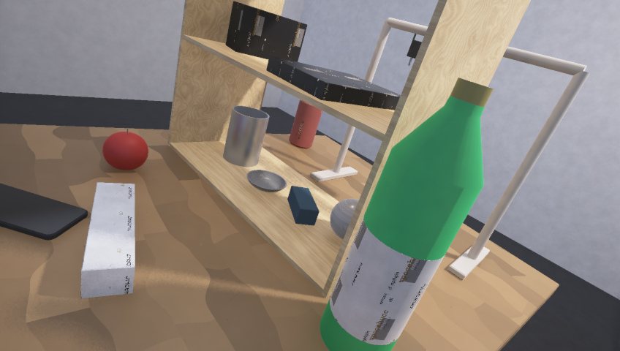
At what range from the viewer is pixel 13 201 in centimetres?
42.8

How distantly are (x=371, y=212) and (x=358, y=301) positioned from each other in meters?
0.094

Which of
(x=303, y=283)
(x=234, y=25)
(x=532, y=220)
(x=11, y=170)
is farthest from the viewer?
(x=532, y=220)

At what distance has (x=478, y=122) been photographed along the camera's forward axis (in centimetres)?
28.2

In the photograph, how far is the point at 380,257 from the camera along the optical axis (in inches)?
12.35

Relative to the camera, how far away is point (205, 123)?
0.760 meters

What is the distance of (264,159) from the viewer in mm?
786

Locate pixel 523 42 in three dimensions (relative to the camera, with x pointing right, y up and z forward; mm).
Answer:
(1530, 952, 2376)

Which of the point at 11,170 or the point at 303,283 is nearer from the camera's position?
the point at 303,283

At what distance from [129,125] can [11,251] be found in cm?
232.3

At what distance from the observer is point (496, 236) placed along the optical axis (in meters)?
2.524

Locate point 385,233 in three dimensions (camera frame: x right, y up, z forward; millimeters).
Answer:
(70, -54, 307)

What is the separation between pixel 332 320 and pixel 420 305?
0.185 m

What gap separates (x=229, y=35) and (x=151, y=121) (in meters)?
2.250

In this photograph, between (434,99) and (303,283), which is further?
(303,283)

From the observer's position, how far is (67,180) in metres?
0.514

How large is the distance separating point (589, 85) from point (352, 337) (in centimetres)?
264.8

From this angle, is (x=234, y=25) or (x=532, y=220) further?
(x=532, y=220)

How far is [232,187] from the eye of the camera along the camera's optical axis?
0.624 meters

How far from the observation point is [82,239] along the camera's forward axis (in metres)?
0.415

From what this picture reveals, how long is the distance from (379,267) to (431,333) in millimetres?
201

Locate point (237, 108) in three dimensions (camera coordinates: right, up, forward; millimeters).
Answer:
(-159, 146, 723)

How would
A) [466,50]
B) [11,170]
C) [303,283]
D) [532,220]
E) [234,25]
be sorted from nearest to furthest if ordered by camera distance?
[466,50]
[303,283]
[11,170]
[234,25]
[532,220]
